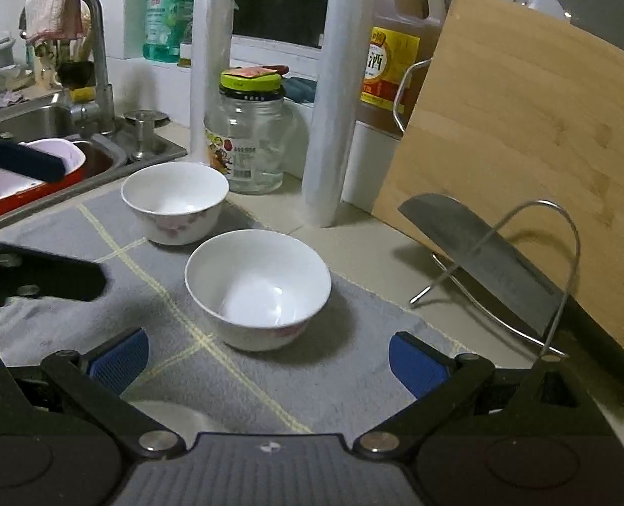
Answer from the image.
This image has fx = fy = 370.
### Relative to the camera, is the spot at (21, 317) nearer than the spot at (287, 39)?
Yes

### Need depth of the spot at (96, 100) from the camera. Measure in inches.
Roughly 21.6 inches.

### The spot at (469, 142) and the spot at (21, 317): distance? Measure in inches.
Estimated: 16.4 inches.

### Tell me the distance from the camera to the spot at (469, 142). Measure in inches.
The camera is 11.7 inches from the spot at (469, 142).

### What's farther from the viewpoint: the spot at (136, 38) or the spot at (77, 318)?
The spot at (136, 38) lies farther out.

### What's the camera depth reading for the spot at (343, 503)? Measure in inches.
I'd estimate 1.6 inches.

### Give the 3D distance separating the spot at (136, 38) and the spot at (343, 503). Measure in inches.
About 34.7 inches.

